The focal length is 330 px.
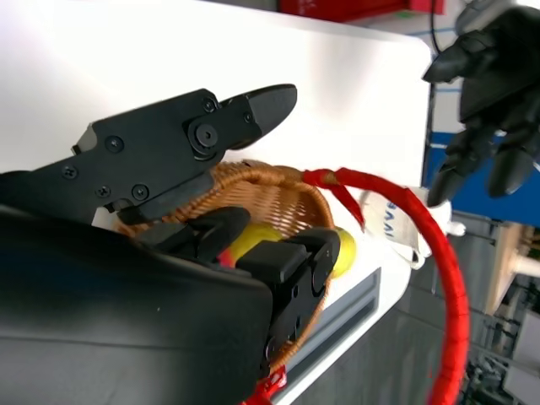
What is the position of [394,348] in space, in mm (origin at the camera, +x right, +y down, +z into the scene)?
(943, 1114, 2553)

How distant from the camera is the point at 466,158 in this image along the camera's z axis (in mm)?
288

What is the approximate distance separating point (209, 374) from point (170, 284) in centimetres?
2.3

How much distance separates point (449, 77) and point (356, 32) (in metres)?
0.199

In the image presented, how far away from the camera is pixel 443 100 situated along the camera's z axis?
1.123m

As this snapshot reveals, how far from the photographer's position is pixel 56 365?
0.052 m

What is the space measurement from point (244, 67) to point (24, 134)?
7.23 inches

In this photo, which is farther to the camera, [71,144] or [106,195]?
[71,144]

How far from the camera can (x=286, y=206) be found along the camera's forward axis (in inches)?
11.89

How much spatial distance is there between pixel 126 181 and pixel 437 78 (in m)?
0.250

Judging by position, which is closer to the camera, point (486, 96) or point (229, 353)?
point (229, 353)

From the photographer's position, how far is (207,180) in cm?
9.5

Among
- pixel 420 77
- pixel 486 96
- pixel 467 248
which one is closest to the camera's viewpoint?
pixel 486 96

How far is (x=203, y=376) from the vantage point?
0.235ft

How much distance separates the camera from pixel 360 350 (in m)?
2.083

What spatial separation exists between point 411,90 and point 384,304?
392 mm

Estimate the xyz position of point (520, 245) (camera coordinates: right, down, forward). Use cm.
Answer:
(93.6, 15.6, 124.2)

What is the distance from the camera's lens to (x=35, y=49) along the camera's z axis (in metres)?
0.195

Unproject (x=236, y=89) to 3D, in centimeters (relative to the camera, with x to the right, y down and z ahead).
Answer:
(-3.3, -10.5, 30.4)

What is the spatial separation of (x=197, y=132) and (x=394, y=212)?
396 millimetres

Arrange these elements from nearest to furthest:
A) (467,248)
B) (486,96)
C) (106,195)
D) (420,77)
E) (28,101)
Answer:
(106,195)
(28,101)
(486,96)
(420,77)
(467,248)

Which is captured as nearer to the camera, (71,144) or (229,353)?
(229,353)

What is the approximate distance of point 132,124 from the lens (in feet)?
0.254
